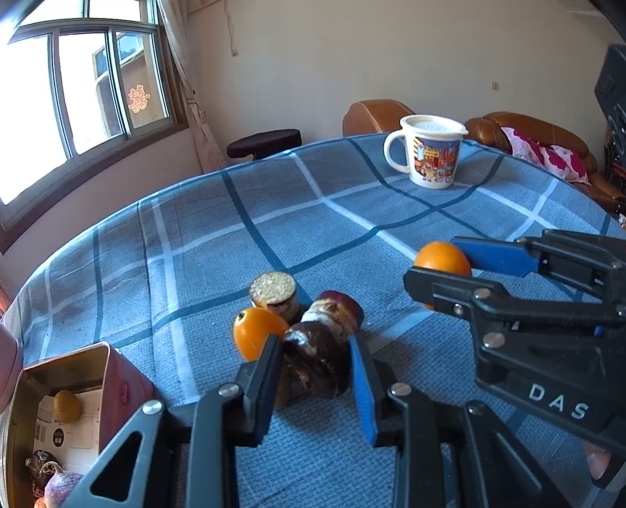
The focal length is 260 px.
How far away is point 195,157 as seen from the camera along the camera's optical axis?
1.994 m

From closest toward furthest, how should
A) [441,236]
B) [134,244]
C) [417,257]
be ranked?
1. [417,257]
2. [441,236]
3. [134,244]

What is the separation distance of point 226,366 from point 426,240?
21.3 cm

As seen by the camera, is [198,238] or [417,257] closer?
[417,257]

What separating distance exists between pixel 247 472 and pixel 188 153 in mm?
2284

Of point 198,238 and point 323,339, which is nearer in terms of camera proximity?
point 323,339

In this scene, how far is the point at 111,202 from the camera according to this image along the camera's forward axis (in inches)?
42.42

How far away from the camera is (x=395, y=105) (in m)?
1.196

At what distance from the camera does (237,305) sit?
0.202m

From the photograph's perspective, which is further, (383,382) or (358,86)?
(358,86)

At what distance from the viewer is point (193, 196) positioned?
0.307 m

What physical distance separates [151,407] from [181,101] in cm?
238.6

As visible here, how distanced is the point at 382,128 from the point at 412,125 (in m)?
0.894

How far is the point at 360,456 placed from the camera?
3.93 inches

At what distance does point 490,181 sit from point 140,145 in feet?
5.930

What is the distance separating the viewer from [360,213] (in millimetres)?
296

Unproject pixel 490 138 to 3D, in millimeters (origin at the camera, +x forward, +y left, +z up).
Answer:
(1729, -1565, 1071)

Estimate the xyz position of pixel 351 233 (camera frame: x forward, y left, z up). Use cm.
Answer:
(26.4, -4.0, 2.1)

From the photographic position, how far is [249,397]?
0.233 ft

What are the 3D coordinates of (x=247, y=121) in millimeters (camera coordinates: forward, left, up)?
(2128, 607, 1239)

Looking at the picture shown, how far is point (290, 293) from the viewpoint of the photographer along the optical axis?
0.555 ft

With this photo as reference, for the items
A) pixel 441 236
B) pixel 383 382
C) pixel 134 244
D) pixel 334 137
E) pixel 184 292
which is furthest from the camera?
pixel 334 137

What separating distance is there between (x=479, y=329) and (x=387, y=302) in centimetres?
11.5
